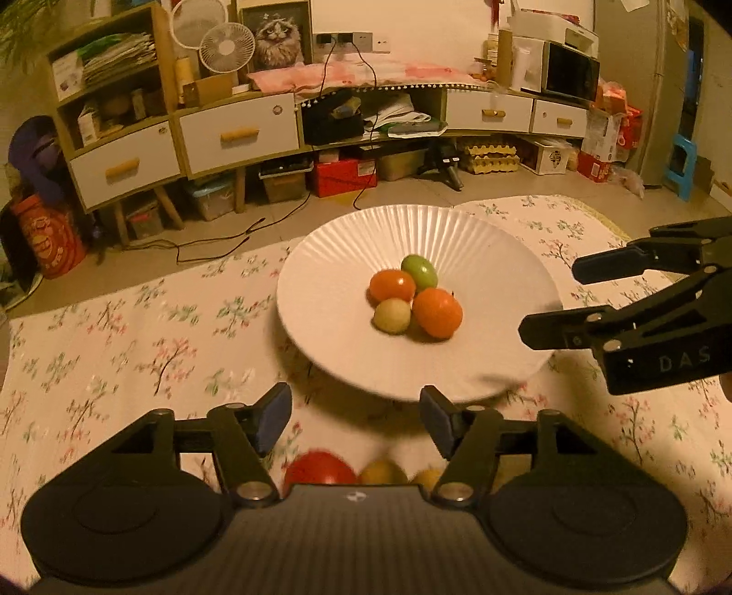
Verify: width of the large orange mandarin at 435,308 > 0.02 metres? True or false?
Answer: True.
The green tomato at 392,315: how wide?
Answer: 0.026 metres.
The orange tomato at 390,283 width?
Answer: 0.023 metres.
